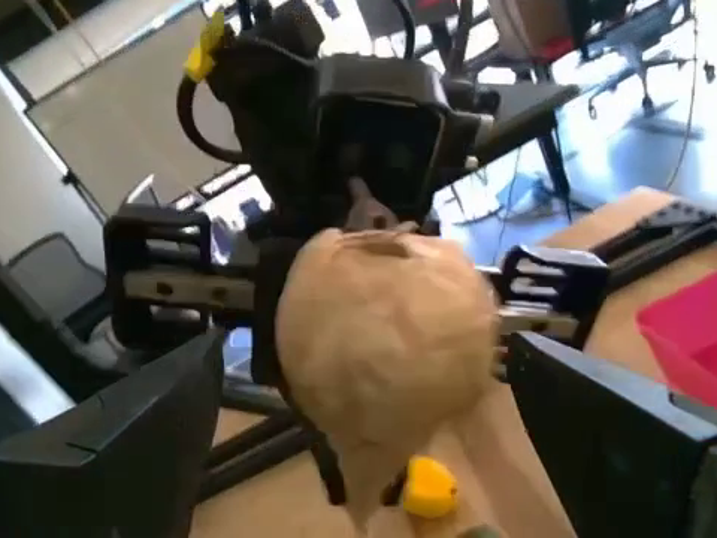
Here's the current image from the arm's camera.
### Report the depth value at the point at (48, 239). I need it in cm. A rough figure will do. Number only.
313

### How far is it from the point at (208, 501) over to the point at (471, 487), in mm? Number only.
357

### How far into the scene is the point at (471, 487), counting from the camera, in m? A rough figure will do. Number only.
0.47

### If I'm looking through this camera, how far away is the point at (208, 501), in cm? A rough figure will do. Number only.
62

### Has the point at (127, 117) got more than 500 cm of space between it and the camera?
no

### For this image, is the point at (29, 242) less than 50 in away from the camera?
no

